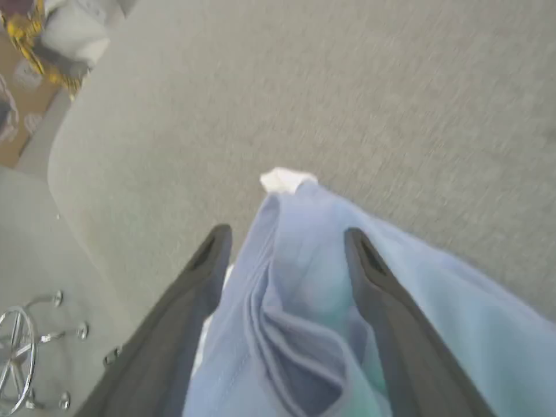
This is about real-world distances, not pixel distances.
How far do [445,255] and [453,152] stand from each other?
0.052 m

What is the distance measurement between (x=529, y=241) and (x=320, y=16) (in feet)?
0.634

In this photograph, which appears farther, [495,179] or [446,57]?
[446,57]

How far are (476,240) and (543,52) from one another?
0.102m

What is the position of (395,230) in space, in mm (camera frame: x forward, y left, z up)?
(142, -58, -11)

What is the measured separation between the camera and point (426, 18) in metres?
0.169

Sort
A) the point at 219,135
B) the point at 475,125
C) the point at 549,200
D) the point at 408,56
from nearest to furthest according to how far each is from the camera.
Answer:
the point at 549,200, the point at 475,125, the point at 408,56, the point at 219,135

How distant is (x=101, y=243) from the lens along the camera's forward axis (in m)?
0.276

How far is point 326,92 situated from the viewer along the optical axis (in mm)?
185

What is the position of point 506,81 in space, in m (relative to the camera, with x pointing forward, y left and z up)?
(0.140, -0.115, 0.064)

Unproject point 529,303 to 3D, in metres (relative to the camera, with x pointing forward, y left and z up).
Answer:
(0.115, -0.103, -0.039)

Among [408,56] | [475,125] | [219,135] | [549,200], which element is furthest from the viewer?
[219,135]

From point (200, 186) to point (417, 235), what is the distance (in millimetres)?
152

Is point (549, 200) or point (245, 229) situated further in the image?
point (245, 229)

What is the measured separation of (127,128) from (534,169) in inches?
12.76

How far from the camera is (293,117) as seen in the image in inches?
7.54

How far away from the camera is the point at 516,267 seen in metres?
0.120

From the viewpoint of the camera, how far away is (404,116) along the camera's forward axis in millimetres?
158

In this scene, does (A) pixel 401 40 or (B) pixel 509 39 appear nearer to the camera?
(B) pixel 509 39

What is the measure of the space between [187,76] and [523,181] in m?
0.261

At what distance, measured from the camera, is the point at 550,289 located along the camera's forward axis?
0.113 meters

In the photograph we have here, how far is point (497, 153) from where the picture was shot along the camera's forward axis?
0.133m

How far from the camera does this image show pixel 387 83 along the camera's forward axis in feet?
0.552
